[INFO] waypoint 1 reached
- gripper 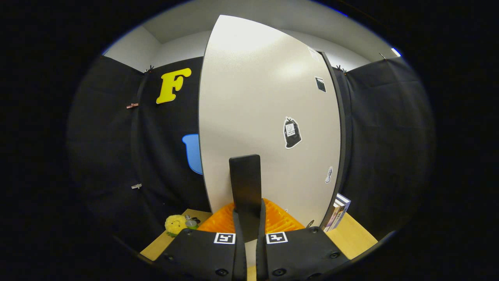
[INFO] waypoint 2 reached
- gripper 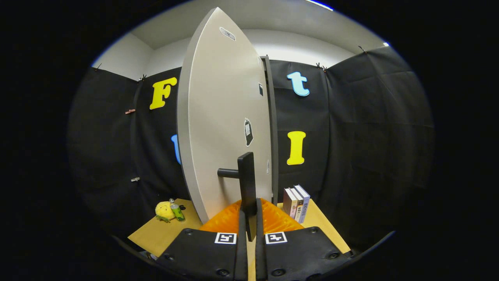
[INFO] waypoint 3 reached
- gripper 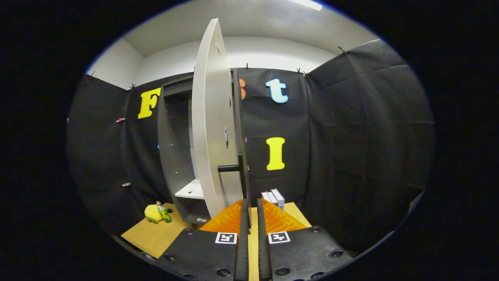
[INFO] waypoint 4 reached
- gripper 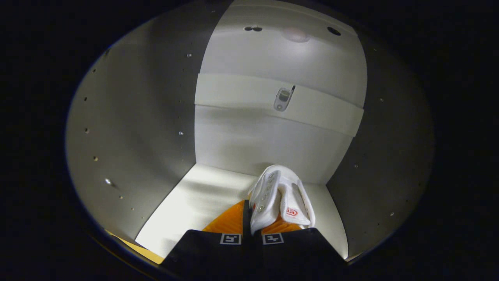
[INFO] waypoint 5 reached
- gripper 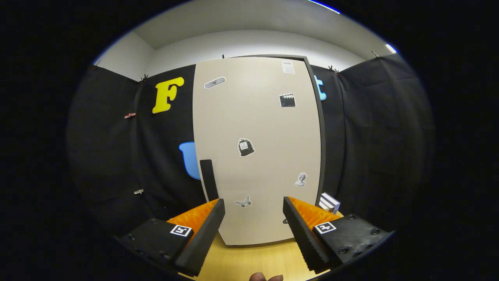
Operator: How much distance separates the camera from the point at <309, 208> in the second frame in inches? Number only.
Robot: 27.1
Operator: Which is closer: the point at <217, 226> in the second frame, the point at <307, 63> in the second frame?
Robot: point at <217, 226> in the second frame
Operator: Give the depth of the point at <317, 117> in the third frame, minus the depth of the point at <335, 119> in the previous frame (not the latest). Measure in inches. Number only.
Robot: 30.6
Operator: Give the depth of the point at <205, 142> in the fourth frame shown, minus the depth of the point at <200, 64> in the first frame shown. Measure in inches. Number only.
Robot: -16.3
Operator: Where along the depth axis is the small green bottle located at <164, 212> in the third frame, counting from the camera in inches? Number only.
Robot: 20.8
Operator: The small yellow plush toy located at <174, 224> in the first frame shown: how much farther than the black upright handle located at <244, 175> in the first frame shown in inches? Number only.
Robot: 12.1
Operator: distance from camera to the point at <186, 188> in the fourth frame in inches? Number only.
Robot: 8.0
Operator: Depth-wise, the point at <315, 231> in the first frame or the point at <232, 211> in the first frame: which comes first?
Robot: point at <315, 231> in the first frame
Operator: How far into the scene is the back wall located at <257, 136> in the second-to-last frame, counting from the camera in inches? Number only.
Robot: 9.3
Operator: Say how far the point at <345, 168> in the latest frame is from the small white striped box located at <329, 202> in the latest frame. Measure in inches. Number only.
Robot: 25.2
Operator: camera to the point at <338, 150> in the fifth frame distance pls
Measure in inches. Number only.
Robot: 36.7
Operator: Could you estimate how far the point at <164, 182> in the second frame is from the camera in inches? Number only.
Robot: 31.0
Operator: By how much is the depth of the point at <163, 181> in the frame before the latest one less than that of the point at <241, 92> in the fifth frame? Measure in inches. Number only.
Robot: 4.4
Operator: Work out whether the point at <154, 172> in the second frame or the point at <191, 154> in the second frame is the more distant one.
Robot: point at <154, 172> in the second frame
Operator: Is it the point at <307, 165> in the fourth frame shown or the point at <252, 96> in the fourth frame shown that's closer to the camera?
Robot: point at <252, 96> in the fourth frame shown
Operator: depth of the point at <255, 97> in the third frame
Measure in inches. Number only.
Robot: 38.2
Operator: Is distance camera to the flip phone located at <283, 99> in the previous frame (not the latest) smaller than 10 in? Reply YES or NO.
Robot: YES.
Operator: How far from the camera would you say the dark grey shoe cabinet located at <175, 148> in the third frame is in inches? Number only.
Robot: 22.2
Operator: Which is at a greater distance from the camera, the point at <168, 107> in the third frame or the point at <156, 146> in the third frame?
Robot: point at <156, 146> in the third frame
